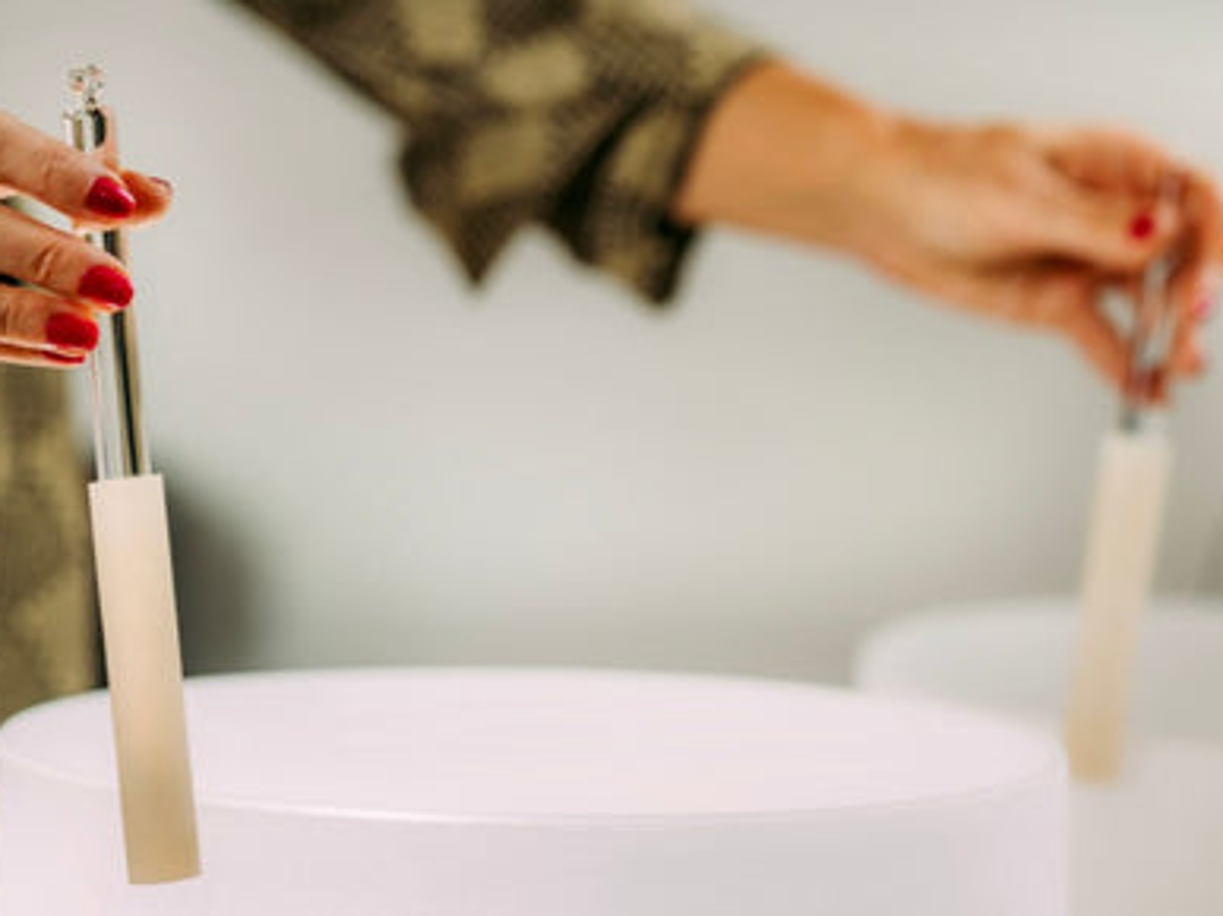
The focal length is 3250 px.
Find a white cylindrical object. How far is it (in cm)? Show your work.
Location: (143, 677)
Endpoints: (124, 478), (165, 879)
Apparent size = √((165 - 124)² + (879 - 478)²) = 403 px
Physical size ≈ 12.5 cm
Depth = focal length × physical size / apparent size = 3250 × 12.5 / 403 = 100.8 cm
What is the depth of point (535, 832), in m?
0.991
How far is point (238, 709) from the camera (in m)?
1.161
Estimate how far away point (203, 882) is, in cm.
100.6
